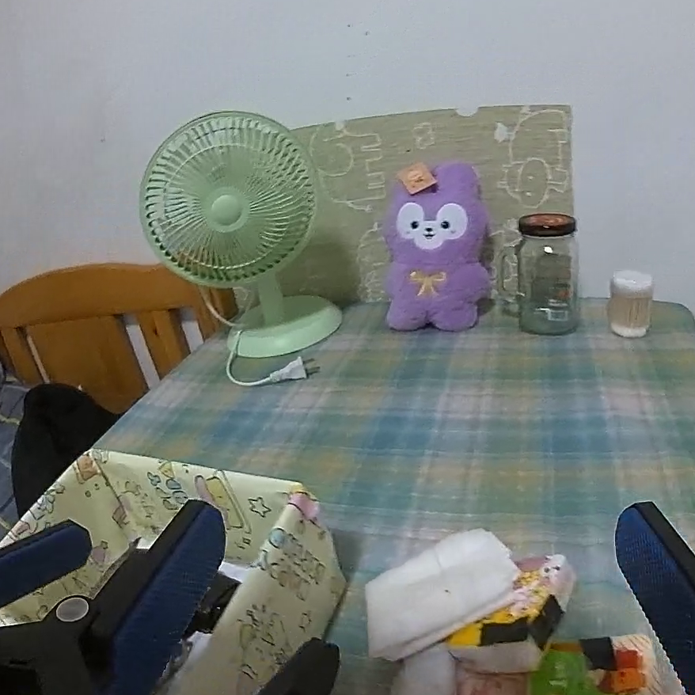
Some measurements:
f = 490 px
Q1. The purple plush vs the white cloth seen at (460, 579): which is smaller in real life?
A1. the white cloth

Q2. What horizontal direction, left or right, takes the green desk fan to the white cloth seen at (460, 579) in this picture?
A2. right

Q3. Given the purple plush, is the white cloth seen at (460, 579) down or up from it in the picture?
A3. down

